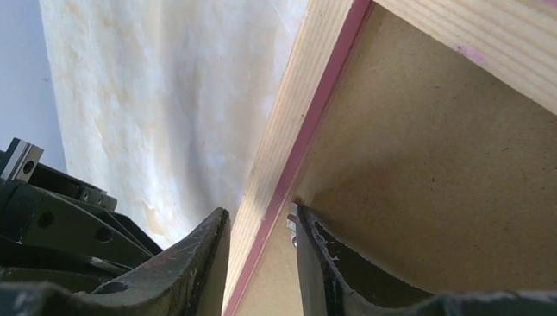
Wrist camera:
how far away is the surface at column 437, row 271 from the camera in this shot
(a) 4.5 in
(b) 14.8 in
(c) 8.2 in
a
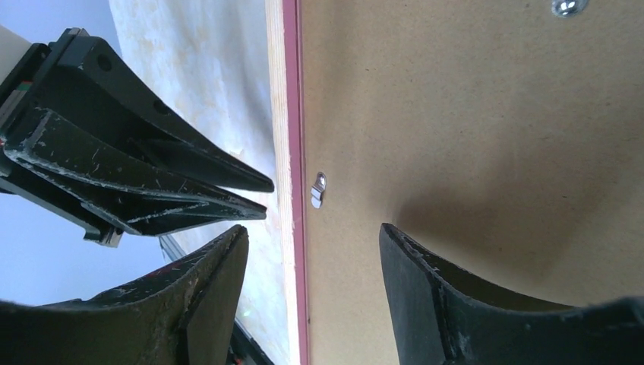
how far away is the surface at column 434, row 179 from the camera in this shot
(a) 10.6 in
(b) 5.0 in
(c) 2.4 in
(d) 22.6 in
b
